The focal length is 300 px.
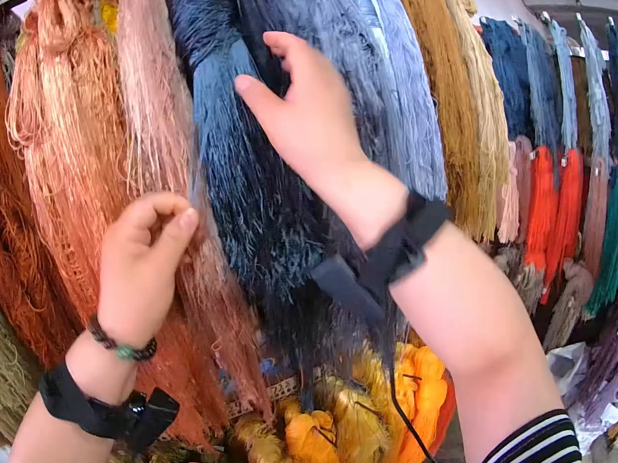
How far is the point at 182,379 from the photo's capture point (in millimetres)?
335

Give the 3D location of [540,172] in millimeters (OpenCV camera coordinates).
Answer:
(1215, -323, 1195)

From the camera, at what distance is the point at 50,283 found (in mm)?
242

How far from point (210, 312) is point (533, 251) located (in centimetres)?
173.0

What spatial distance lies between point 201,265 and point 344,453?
0.59 meters

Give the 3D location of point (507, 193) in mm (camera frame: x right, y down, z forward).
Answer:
(1061, -218, 1335)

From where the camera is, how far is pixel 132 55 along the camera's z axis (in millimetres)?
232

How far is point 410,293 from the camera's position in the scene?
0.23 metres

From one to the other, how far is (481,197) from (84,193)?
1.866 ft

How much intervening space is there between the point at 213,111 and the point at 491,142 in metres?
0.45

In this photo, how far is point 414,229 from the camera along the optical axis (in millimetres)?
203

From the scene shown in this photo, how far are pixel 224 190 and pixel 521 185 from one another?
67.79 inches

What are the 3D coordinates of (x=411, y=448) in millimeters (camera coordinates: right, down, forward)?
(317, 590, 649)

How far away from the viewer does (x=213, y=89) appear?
0.24 m

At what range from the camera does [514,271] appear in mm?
1442

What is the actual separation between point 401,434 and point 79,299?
2.480 ft

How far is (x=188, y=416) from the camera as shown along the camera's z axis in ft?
1.15

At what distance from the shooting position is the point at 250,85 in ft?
0.74
